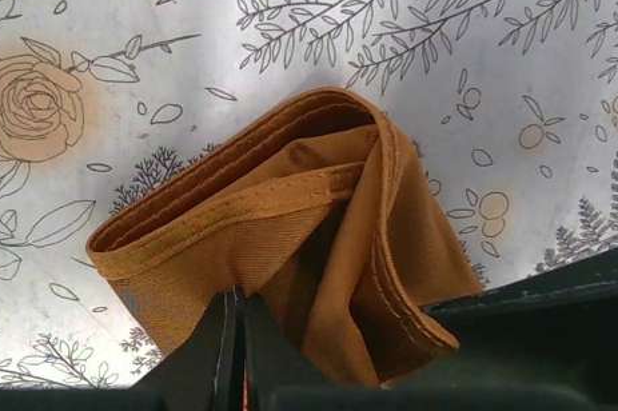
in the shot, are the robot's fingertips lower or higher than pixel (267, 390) higher
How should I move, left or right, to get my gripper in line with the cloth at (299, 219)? right
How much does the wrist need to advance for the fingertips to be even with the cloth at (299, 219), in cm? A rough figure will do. ~1 cm
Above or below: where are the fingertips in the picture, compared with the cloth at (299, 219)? below
